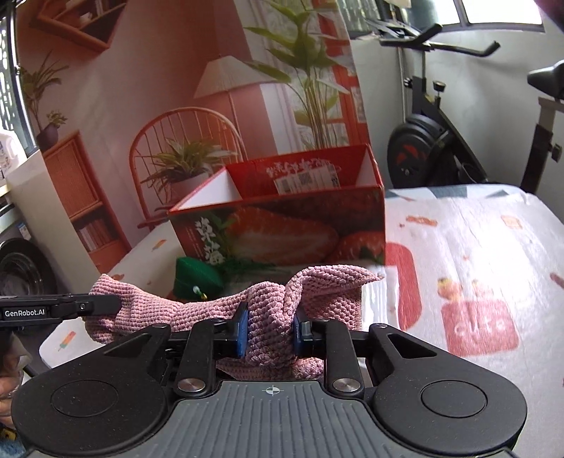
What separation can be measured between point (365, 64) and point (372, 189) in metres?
1.255

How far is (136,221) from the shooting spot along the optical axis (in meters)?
0.914

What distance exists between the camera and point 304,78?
79.4cm

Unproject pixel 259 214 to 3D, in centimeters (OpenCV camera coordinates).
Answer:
(-1.3, -4.1, 33.5)

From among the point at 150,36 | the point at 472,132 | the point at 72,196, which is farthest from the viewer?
the point at 472,132

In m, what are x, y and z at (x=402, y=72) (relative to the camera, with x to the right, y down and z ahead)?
(0.742, -0.973, 1.099)

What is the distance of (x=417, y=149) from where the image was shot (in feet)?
3.231

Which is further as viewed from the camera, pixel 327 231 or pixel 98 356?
pixel 327 231

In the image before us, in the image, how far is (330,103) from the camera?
2.801 feet

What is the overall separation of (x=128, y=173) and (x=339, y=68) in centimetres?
86.3

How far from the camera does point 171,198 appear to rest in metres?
0.908

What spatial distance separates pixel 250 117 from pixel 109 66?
559mm

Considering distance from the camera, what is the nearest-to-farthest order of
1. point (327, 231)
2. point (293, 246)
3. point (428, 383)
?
point (428, 383) < point (327, 231) < point (293, 246)

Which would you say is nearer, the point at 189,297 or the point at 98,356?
the point at 98,356

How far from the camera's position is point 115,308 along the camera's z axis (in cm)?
20.4

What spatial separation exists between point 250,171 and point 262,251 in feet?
0.811

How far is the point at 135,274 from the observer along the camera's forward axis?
520 mm

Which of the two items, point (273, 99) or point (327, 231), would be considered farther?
point (273, 99)

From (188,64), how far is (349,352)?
0.938 metres

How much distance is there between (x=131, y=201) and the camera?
0.874 meters

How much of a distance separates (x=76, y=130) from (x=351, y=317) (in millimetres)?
1023

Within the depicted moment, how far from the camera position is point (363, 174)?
42.7 centimetres

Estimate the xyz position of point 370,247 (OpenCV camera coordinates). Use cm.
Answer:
(12.7, 0.2, 31.8)
